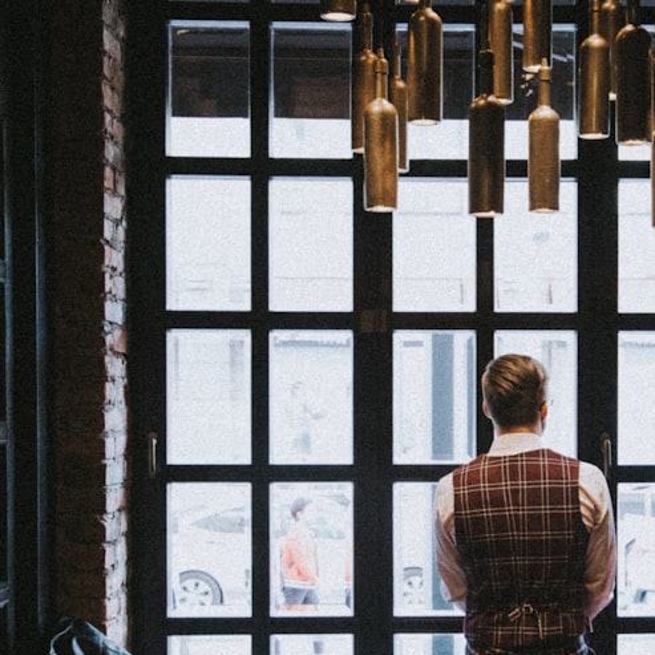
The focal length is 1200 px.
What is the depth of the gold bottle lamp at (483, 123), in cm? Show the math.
Endpoints: (486, 49), (485, 217)
Actual size ≈ 28.2 cm
Size in the image = sqrt((486 - 485)^2 + (217 - 49)^2) = 168 px
Depth = focal length * actual size / size in the image = 1200 * 28.2 / 168 = 201.4 cm
